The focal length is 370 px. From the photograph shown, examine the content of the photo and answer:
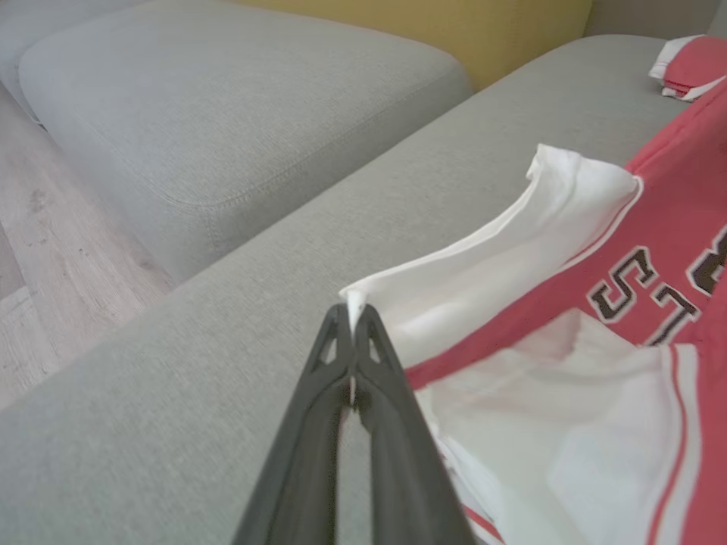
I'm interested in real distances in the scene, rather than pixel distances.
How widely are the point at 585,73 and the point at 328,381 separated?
1.781 ft

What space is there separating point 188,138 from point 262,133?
0.101 metres

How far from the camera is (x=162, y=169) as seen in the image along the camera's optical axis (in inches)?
18.27

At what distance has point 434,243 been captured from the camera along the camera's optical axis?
0.909 feet

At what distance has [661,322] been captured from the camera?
0.214 metres

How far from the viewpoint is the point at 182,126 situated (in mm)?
502

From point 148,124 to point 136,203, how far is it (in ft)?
0.403

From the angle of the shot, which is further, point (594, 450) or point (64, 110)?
point (64, 110)

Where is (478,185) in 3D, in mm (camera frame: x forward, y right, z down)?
(319, 98, -74)

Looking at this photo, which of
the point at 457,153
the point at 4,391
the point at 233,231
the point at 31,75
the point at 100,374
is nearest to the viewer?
the point at 100,374

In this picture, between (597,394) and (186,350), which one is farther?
(186,350)

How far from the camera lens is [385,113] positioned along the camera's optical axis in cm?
53.0

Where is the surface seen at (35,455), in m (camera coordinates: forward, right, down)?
(0.209, -0.203, 0.113)

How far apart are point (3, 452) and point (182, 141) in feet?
1.291

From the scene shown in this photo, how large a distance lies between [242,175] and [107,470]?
33.2 cm

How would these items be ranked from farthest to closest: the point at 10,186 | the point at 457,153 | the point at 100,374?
the point at 10,186, the point at 457,153, the point at 100,374

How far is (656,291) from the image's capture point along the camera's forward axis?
0.227 m

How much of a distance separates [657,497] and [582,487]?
0.028m

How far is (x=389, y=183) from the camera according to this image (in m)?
0.348

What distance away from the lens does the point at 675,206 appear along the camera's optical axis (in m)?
0.259

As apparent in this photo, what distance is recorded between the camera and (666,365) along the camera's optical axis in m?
0.195

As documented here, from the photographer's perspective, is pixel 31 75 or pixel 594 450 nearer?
pixel 594 450

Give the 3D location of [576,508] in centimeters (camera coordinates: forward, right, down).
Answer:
(15.9, 9.6, 10.6)
